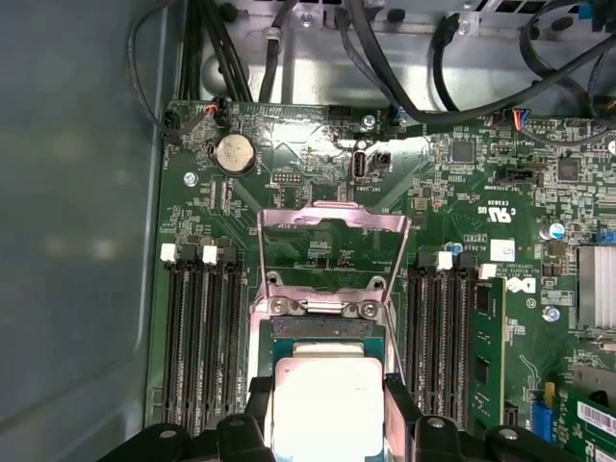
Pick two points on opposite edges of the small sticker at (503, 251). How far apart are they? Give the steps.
Actual size ≈ 1.3 cm
Opposite edges: (490, 251), (514, 251)
Apparent size = 514 - 490 = 24 px
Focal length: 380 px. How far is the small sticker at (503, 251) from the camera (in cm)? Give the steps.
Depth = focal length · actual size / apparent size = 380 · 1.3 / 24 = 20.6 cm
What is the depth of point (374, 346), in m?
0.154
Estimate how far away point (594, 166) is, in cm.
20.6
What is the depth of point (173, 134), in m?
0.193
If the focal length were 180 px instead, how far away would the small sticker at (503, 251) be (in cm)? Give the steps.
Depth = focal length · actual size / apparent size = 180 · 1.3 / 24 = 9.8 cm
